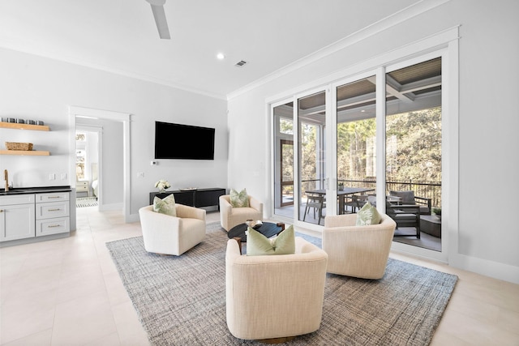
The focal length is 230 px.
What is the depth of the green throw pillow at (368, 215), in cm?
266.6
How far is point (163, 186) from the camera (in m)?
5.344
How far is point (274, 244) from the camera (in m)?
1.728
